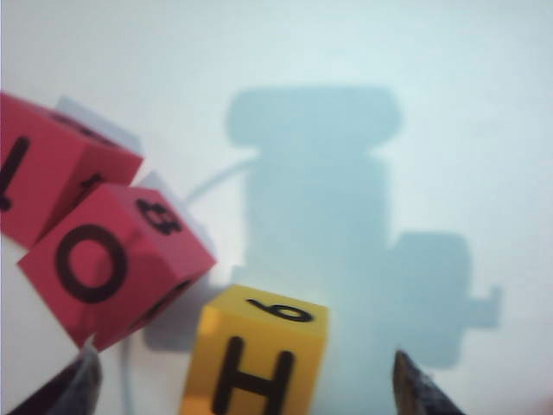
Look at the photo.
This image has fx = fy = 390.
In this camera frame, is the pink block at (x=56, y=159) above or below where the gripper is pointing, i.e. should it move up or down? Reply in plain English.
The answer is up.
Along the approach direction, how far is the pink block at (x=56, y=159) past the fingertips? Reply in plain English.
Roughly 80 mm ahead of the tips.
Relative to the hand, does the pink block at (x=56, y=159) fall on the left or right? Reply in plain English.
It's left for the pink block at (x=56, y=159).
